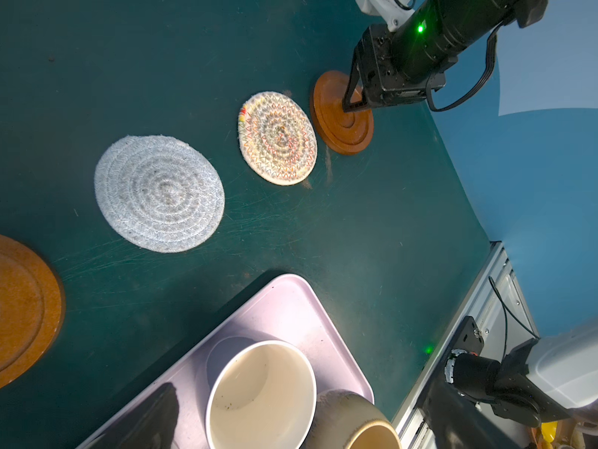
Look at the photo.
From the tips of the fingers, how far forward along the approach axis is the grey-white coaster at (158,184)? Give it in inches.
approximately 6.8 in
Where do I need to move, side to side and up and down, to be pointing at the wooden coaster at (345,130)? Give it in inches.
right: 2.5 in and up: 2.5 in
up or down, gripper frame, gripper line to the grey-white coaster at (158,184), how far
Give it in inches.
up: 1.1 in
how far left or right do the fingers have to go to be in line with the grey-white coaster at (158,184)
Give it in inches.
left: 5.2 in
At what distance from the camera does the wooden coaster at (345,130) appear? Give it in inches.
approximately 13.8 in
